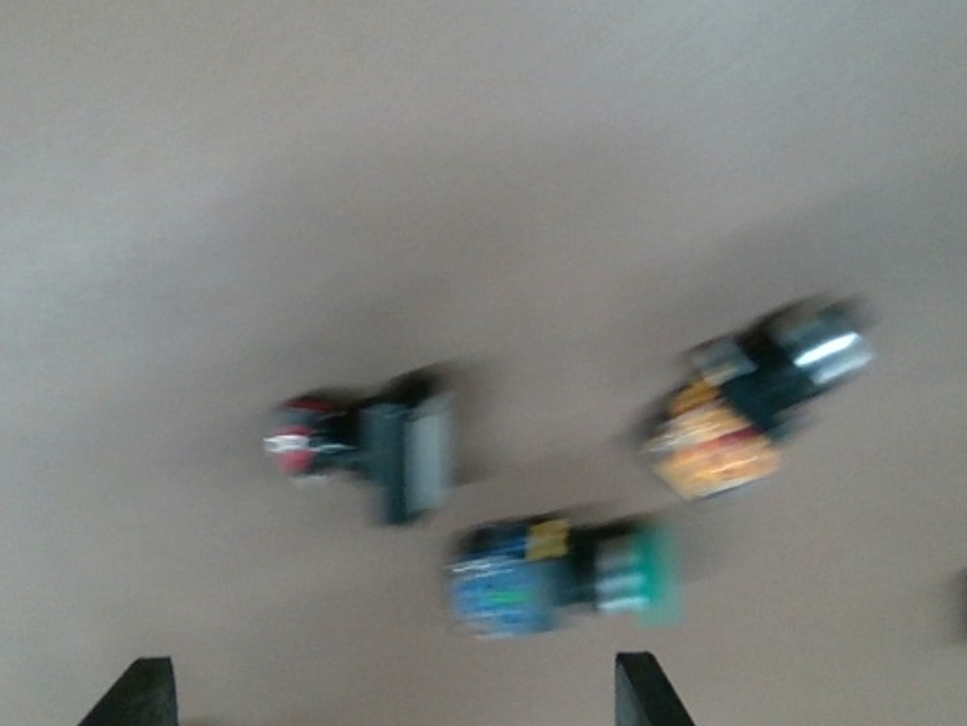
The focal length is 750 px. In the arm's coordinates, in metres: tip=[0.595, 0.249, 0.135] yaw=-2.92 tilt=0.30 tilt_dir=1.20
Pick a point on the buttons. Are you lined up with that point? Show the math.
Buttons: pixel (559, 575)
Spot straight below the gripper: (471, 429)
Offset right in the image: about 0.036 m
Offset up in the image: about -0.046 m
Image right, in the arm's axes = (cos(yaw), sin(yaw)) = (cos(-2.92), sin(-2.92)) = (-0.976, -0.220)
Image up, in the arm's axes = (-sin(yaw), cos(yaw)) = (0.220, -0.976)
Move = offset right * image right + offset up * image up = 0.036 * (-0.976, -0.220) + (-0.046) * (0.220, -0.976) = (-0.045, 0.037) m
New position = tip + move = (0.595, 0.249) + (-0.045, 0.037) = (0.550, 0.286) m
Length of the move = sqrt((-0.045)^2 + 0.037^2) = 0.058 m
Lined up (within 0.02 m)? 0.058 >= 0.02, so no
